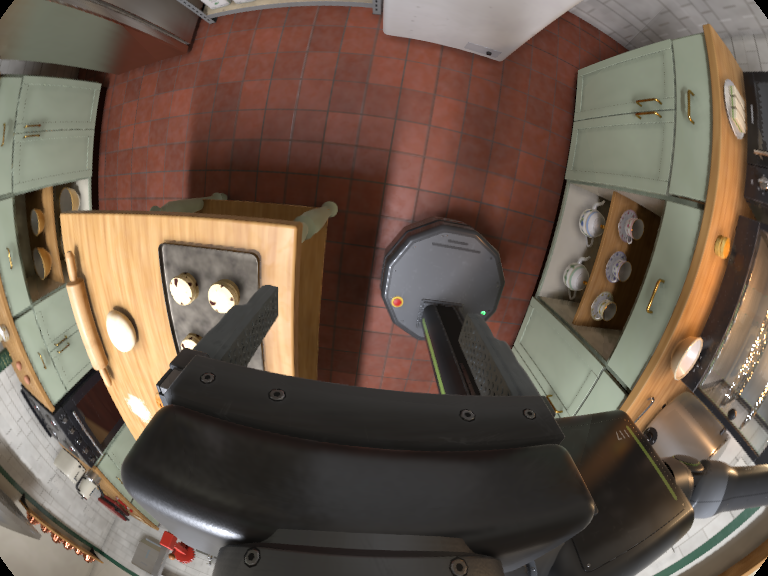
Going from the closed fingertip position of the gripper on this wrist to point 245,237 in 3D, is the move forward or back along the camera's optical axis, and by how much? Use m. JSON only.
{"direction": "forward", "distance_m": 0.250}

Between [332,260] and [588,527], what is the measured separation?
130.6cm

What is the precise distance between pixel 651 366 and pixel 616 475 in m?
0.58

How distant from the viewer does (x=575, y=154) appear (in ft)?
3.21

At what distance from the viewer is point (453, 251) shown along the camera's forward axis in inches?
41.19

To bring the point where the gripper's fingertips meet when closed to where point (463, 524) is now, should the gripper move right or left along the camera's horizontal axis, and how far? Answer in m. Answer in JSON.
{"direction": "right", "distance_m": 0.022}

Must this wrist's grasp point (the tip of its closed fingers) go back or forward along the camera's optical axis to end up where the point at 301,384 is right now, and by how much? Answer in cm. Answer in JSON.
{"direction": "back", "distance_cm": 9.2}

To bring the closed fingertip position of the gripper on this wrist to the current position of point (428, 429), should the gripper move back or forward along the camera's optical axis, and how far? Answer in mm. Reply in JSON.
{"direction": "back", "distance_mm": 100}

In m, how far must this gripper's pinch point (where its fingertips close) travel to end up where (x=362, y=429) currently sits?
0.10

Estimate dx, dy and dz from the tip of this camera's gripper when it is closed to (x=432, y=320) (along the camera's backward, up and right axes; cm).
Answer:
(-83.4, -10.0, 18.1)

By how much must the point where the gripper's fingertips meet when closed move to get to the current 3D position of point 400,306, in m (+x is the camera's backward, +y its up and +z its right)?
(-0.968, -0.058, 0.073)

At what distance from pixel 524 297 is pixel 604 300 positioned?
0.51 m

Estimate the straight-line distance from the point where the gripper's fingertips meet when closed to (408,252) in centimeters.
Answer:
90.1

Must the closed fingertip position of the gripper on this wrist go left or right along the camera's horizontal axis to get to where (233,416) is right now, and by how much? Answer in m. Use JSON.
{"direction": "left", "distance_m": 0.028}

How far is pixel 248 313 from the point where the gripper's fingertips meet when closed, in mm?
70

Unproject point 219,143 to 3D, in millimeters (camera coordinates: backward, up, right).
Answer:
(-1080, 697, -794)

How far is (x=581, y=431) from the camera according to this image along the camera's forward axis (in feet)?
0.93

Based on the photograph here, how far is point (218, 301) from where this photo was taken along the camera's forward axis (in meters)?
0.42

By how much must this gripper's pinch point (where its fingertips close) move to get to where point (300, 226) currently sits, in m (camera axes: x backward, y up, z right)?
(-0.266, 0.114, -0.125)

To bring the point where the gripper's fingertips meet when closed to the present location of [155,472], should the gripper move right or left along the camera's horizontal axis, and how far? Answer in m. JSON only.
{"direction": "left", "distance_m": 0.038}
